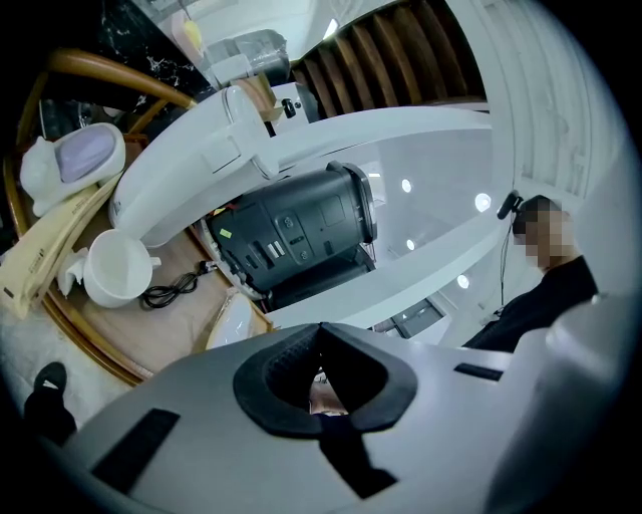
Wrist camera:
ok so point (316, 276) and point (407, 139), which one is further away from the camera in this shot
point (407, 139)
Along the viewing direction, how far away is point (362, 229), in feet? No need to be exact. Leave out the unit.
3
How far are point (362, 229) and point (316, 276) from each other, in feet? No need to be exact. Leave out the unit.
2
what depth is point (404, 178) at
Give it in feet. No need to be exact. Leave out the unit.
10
